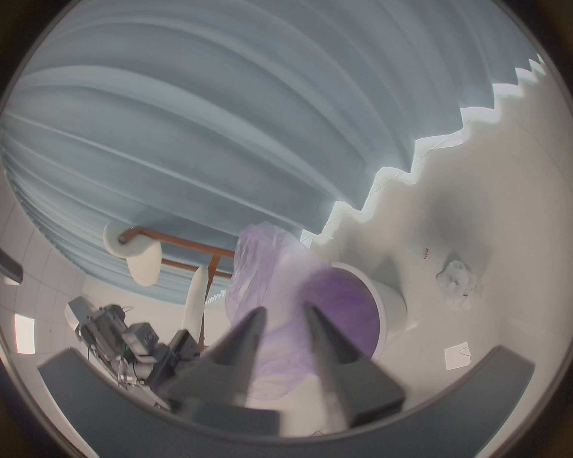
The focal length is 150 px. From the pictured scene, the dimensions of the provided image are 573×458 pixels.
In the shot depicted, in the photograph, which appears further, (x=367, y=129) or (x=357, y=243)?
(x=357, y=243)

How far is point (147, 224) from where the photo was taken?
19.64 inches

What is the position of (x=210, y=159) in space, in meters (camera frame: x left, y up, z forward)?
(0.209, 0.193, 0.376)

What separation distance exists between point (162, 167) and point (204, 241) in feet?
1.062

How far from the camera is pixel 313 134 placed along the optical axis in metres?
0.349

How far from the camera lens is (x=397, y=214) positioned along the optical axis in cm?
42.4

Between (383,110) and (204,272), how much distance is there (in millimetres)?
708

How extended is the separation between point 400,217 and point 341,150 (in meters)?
0.272

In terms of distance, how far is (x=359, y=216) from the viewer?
1.793 ft

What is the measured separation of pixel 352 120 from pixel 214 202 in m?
0.499

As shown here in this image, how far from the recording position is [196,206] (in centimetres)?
49.6

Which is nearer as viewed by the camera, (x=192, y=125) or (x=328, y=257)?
(x=192, y=125)

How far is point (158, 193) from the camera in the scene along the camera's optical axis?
42.5cm

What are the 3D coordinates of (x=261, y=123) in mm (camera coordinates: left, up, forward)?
(57, 241, 308)

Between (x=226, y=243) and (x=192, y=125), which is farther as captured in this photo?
(x=226, y=243)

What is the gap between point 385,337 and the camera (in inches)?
6.67

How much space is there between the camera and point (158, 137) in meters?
0.289

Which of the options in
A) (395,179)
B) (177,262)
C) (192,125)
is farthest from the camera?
(177,262)

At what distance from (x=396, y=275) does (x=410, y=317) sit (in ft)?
0.405

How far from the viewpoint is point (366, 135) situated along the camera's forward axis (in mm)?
359

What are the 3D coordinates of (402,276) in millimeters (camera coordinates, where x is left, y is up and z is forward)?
(-322, -131, 358)

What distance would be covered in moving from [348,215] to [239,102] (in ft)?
1.727

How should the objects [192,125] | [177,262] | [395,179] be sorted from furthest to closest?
[177,262] → [395,179] → [192,125]
